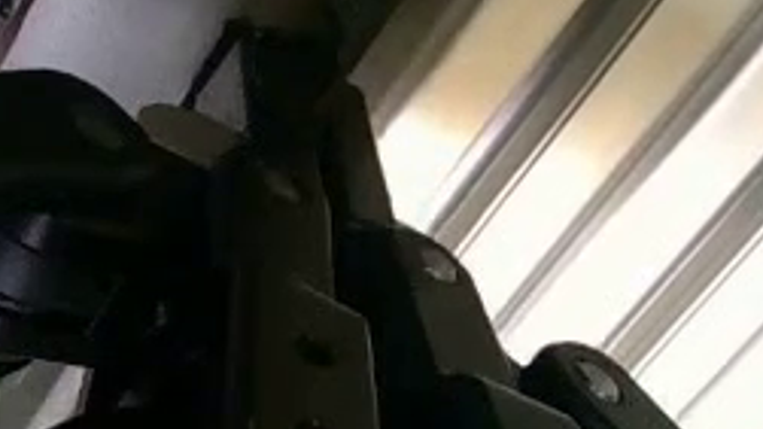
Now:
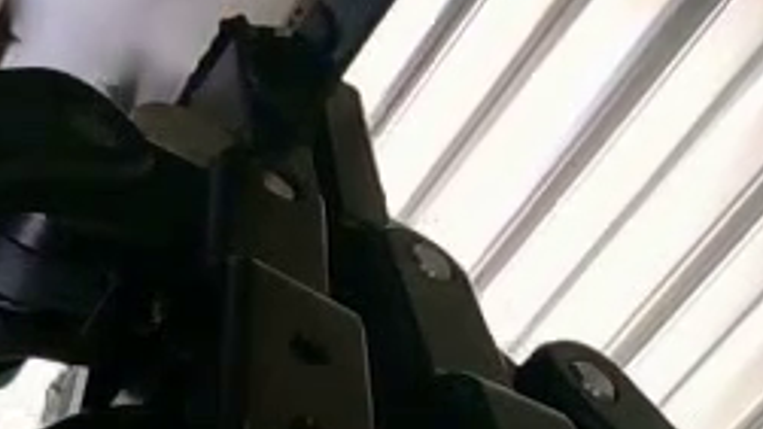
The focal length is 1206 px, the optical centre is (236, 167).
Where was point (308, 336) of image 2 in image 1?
on the gripper
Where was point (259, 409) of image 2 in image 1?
on the gripper
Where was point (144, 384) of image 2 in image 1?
on the gripper
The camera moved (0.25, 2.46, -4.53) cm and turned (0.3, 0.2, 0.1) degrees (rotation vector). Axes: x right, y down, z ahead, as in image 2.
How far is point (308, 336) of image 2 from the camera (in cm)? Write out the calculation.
Match in image 1: it moves with the camera, so can't triangulate
Estimated depth ≈ 9.4 cm
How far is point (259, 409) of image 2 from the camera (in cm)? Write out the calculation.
Match in image 1: it moves with the camera, so can't triangulate
Estimated depth ≈ 8.2 cm
